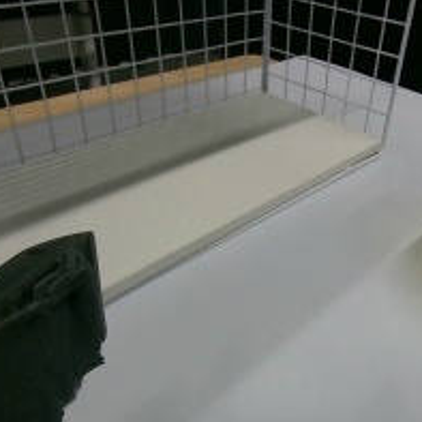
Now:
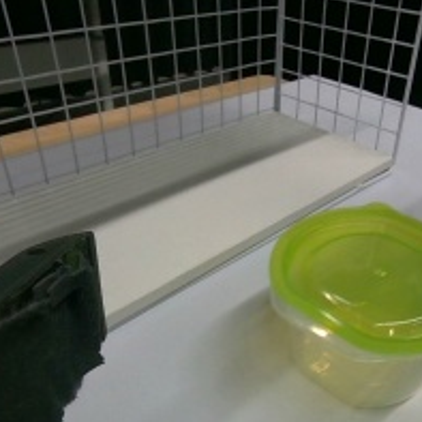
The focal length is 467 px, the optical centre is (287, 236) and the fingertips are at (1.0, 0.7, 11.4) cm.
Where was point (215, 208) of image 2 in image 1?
[200, 190]
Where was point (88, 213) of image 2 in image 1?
[68, 193]
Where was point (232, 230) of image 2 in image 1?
[218, 211]
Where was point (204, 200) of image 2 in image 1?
[188, 181]
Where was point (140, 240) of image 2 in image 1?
[123, 221]
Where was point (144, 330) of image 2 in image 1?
[137, 308]
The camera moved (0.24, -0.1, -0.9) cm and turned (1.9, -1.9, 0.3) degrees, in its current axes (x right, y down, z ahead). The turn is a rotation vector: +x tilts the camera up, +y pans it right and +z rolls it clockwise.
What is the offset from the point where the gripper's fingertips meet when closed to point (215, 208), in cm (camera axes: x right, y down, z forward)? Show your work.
Match in image 1: (200, 190)
Lens distortion: small
With the camera's turn undone = (200, 190) rotated by (-1.9, 1.9, -0.3) degrees = (216, 206)
Shift in y = 206 - 208 = -2 px, too small to triangulate
Estimated depth: about 34.3 cm
Right of the camera = (x - centre x) * depth / focal length = (215 - 287) * 34.3 / 467 = -5.3 cm
Down from the camera = (y - centre y) * depth / focal length = (208 - 236) * 34.3 / 467 = -2.1 cm
Offset = (right, down, depth) - fingertips = (-5.3, -2.1, 34.3) - (1.0, 0.7, 11.4) = (-6.3, -2.8, 22.9) cm
Between the fingers? no
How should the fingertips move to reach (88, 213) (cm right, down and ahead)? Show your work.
Match in image 1: (68, 193)
Lens distortion: small
With the camera's turn undone = (68, 193) rotated by (-1.9, 1.9, -0.3) degrees = (87, 210)
Shift in y = 210 - 213 = -3 px, too small to triangulate
Estimated depth: about 32.6 cm
Right of the camera = (x - centre x) * depth / focal length = (88 - 287) * 32.6 / 467 = -13.9 cm
Down from the camera = (y - centre y) * depth / focal length = (213 - 236) * 32.6 / 467 = -1.6 cm
Offset = (right, down, depth) - fingertips = (-13.9, -1.6, 32.6) - (1.0, 0.7, 11.4) = (-14.9, -2.3, 21.2) cm
Between the fingers? no
